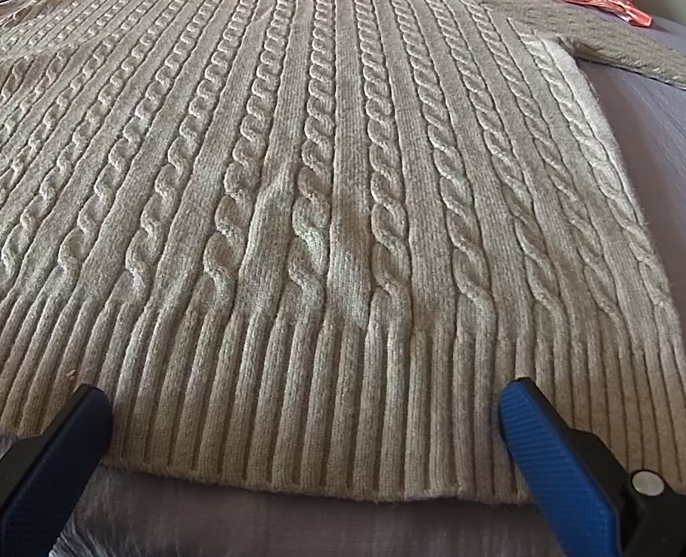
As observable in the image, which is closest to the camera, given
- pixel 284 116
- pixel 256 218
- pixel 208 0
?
pixel 256 218

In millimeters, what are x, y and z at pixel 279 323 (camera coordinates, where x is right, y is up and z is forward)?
(-18, -13, 130)

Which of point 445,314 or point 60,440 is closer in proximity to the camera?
point 60,440

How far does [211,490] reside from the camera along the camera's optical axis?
0.340 ft

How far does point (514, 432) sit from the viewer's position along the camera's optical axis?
0.104m

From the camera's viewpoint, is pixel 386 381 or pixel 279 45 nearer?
pixel 386 381

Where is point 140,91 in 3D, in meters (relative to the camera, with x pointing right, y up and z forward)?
(-0.104, 0.097, 0.211)

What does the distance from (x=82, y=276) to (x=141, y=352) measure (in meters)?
0.038

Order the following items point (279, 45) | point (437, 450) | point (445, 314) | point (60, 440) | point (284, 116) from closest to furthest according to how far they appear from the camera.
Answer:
point (60, 440)
point (437, 450)
point (445, 314)
point (284, 116)
point (279, 45)

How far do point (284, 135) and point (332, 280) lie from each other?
0.262 feet

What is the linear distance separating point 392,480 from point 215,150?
14.0cm

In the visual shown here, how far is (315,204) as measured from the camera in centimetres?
16.1

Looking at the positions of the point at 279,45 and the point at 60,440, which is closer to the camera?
the point at 60,440

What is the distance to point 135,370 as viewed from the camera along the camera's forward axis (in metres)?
0.117

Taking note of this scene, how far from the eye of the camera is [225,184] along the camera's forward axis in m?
0.166

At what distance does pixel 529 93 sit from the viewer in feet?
0.744

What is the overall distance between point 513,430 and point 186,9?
0.343 m

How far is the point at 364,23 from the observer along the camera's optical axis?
0.278 m

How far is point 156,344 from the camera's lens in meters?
0.122

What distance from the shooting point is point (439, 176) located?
0.176 metres

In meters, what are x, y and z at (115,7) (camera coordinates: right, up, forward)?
(-0.190, 0.230, 0.312)

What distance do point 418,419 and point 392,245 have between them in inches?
2.32

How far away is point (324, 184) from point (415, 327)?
0.217ft
